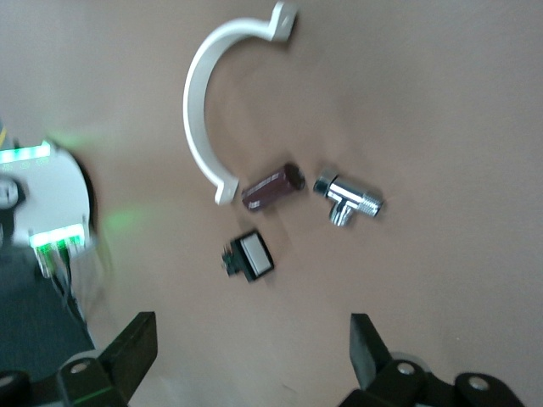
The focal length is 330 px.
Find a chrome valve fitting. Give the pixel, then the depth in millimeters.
(348, 196), 277 mm
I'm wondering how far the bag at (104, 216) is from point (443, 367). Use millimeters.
not in view
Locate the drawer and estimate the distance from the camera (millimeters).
no drawer in view
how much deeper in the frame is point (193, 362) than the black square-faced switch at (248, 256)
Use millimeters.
156
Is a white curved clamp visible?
yes
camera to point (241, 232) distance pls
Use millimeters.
383
